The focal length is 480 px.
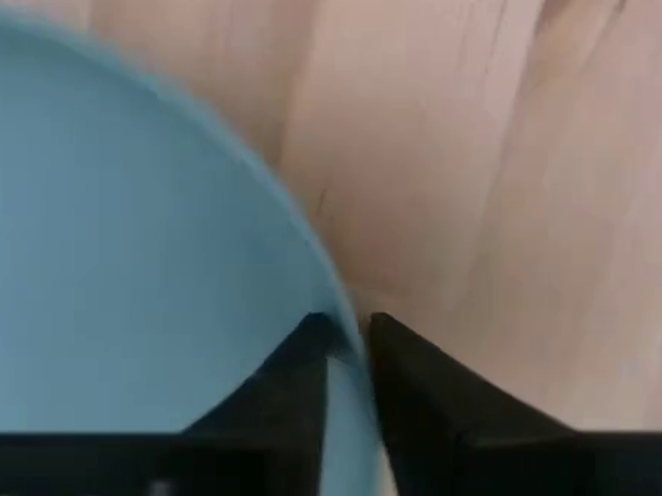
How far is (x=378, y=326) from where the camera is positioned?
0.099 m

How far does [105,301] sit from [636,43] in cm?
12.3

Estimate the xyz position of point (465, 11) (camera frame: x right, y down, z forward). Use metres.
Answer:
(0.025, -0.044, 0.091)

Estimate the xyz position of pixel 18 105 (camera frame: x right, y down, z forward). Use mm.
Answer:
(-69, -31, 101)

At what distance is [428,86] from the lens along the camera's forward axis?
0.308 ft

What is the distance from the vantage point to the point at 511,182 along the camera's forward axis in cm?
9.7

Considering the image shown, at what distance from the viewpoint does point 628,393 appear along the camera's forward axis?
0.105m

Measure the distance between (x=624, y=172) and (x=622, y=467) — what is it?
0.076m

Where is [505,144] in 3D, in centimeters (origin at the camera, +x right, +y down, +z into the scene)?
(3.4, -2.0, 9.5)

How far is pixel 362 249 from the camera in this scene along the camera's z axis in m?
0.103

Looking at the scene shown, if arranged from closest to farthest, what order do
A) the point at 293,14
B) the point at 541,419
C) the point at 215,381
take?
the point at 541,419
the point at 293,14
the point at 215,381

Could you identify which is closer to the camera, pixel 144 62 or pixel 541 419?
pixel 541 419

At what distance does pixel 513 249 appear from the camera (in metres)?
0.100

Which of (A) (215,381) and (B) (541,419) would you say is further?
(A) (215,381)

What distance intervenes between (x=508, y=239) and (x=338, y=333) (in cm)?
4.1

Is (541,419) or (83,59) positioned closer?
(541,419)

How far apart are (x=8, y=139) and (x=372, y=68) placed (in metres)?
0.082

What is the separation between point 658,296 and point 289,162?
0.081m

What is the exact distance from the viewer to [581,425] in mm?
108

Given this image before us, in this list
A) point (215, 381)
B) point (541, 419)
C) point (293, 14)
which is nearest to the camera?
point (541, 419)

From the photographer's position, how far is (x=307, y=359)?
8.0 centimetres

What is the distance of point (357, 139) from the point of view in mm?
97

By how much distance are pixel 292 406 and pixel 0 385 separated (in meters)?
0.098
